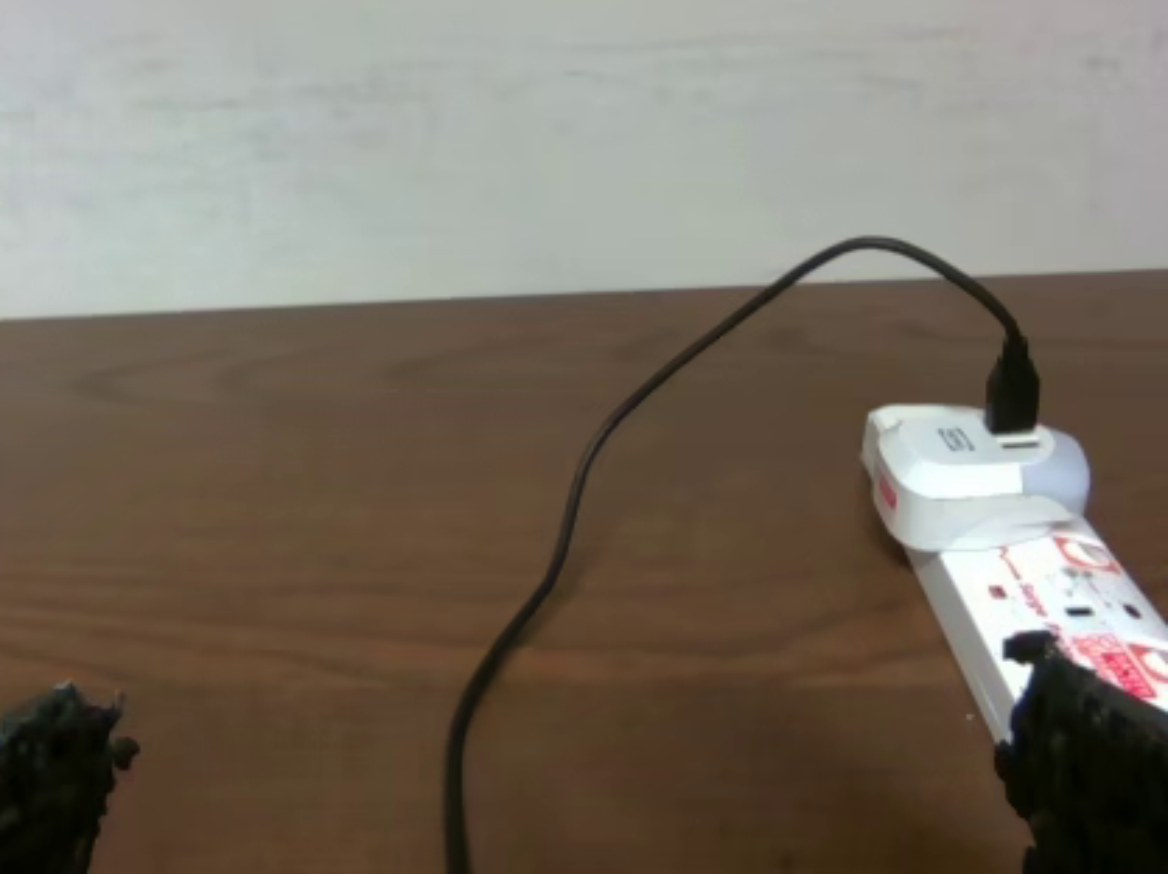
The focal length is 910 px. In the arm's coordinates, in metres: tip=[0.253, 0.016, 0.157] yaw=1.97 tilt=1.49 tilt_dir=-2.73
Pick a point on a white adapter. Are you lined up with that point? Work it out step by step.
White adapter: pixel (978, 491)
Going straight down, the gripper lands: below the picture
Error right in the picture ~ 0.147 m
Error up in the picture ~ 0.206 m
Picture right, in the arm's axes = (cos(yaw), sin(yaw)) = (cos(1.97), sin(1.97)) = (-0.389, 0.921)
Picture up, in the arm's axes = (-sin(yaw), cos(yaw)) = (-0.921, -0.389)
Move = error right * picture right + error up * picture up = 0.147 * (-0.389, 0.921) + 0.206 * (-0.921, -0.389) = (-0.247, 0.055) m
Target = tip + move = (0.253, 0.016) + (-0.247, 0.055) = (0.006, 0.071) m
Length of the move = sqrt((-0.247)**2 + 0.055**2) = 0.253 m
Lined up (within 0.02 m)? 0.253 >= 0.02, so no
